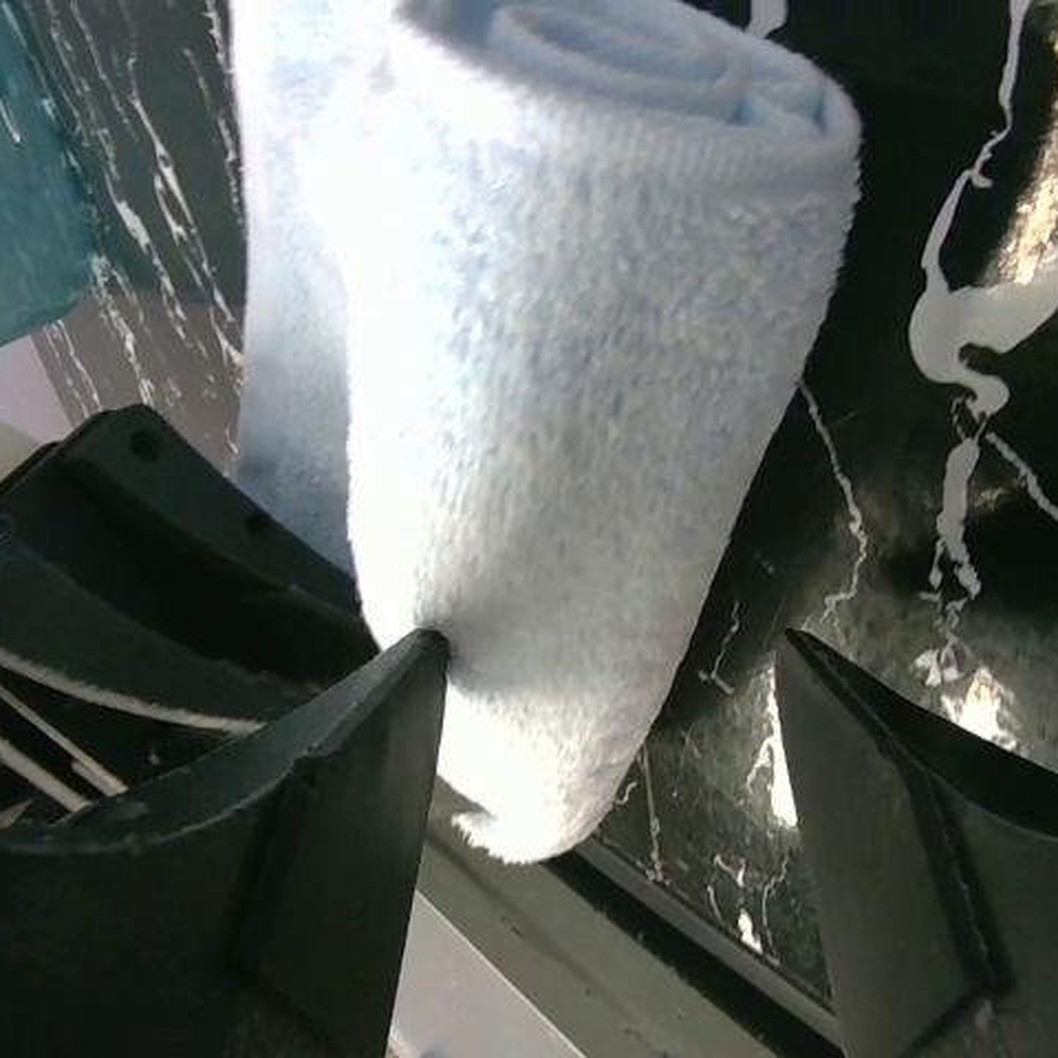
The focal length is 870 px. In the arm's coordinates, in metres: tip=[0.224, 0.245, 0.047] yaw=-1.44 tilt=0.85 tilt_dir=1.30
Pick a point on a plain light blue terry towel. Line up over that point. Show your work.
Plain light blue terry towel: pixel (574, 208)
Going straight down, the gripper lands at: (609, 650)
Offset right in the picture ≈ 0.005 m (measured in the arm's xy plane; from this camera angle, the point appears left of the landing spot)
Offset up in the picture ≈ 0.075 m
Picture right, in the arm's axes = (cos(yaw), sin(yaw)) = (cos(-1.44), sin(-1.44)) = (0.130, -0.991)
Picture up, in the arm's axes = (-sin(yaw), cos(yaw)) = (0.991, 0.130)
Move = offset right * picture right + offset up * picture up = 0.005 * (0.130, -0.991) + 0.075 * (0.991, 0.130) = (0.075, 0.005) m
New position = tip + move = (0.224, 0.245) + (0.075, 0.005) = (0.299, 0.250) m
Distance to move = sqrt(0.075^2 + 0.005^2) = 0.075 m
Already lined up (within 0.02 m)? 0.075 >= 0.02, so no
